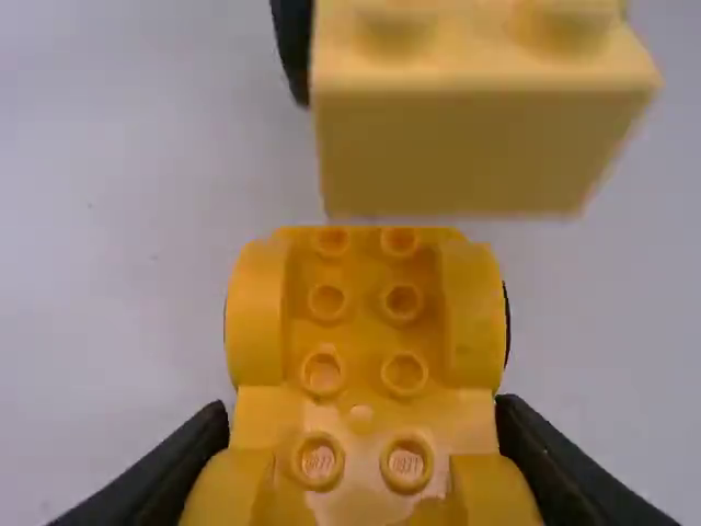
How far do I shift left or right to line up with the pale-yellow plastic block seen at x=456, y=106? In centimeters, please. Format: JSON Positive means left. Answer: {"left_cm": -0.9}
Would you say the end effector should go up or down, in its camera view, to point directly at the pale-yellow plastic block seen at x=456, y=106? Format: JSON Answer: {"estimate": "up"}
